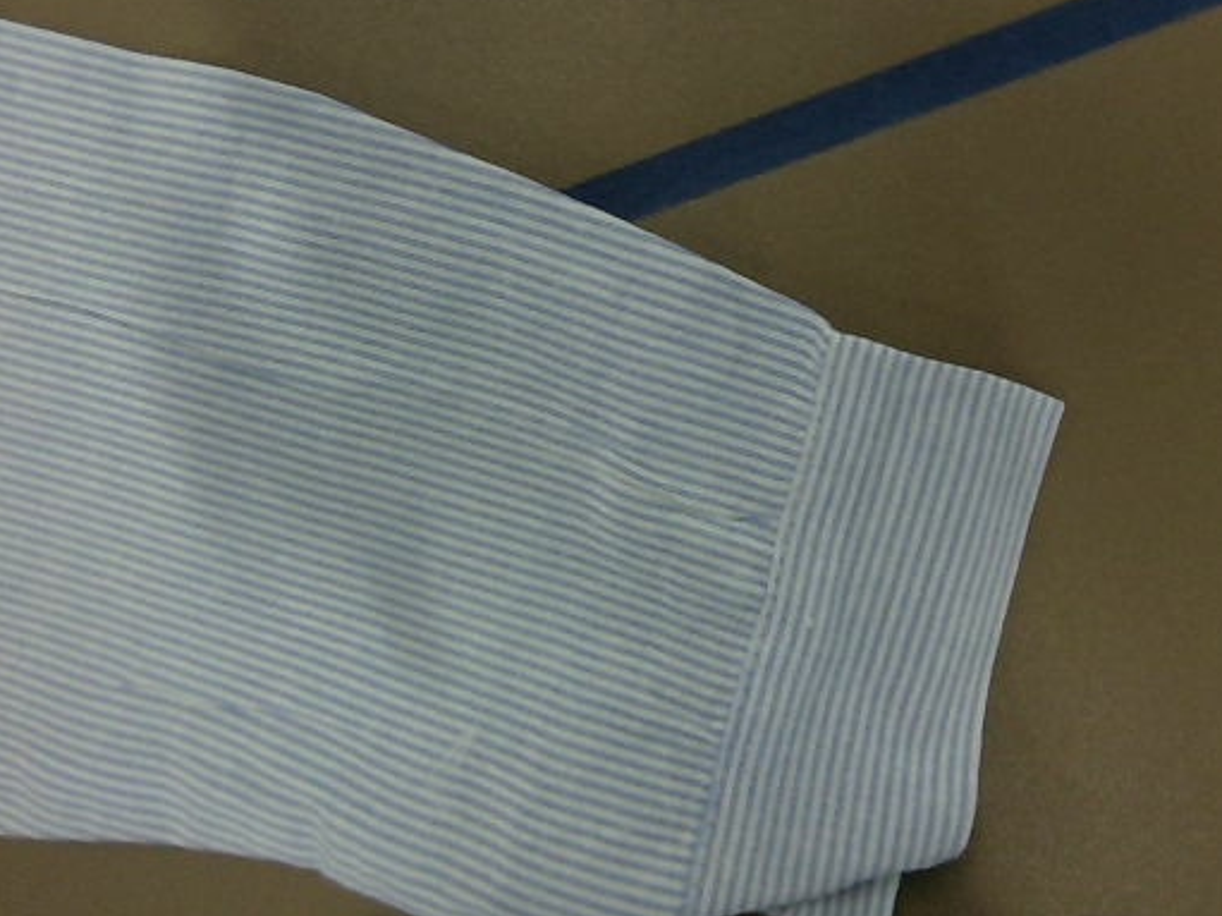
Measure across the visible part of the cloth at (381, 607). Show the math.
Actual size ≈ 13.2 cm
Endpoints: (324, 872), (478, 164)
Apparent size = √((478 - 324)² + (872 - 164)²) = 725 px
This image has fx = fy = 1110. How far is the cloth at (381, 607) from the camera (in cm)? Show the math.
Distance = focal length · actual size / apparent size = 1110 · 13.2 / 725 = 20.2 cm
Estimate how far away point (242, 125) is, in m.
0.208
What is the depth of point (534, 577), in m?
0.201
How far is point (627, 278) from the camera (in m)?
0.196
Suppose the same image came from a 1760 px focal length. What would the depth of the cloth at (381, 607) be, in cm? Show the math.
Distance = focal length · actual size / apparent size = 1760 · 13.2 / 725 = 32.0 cm
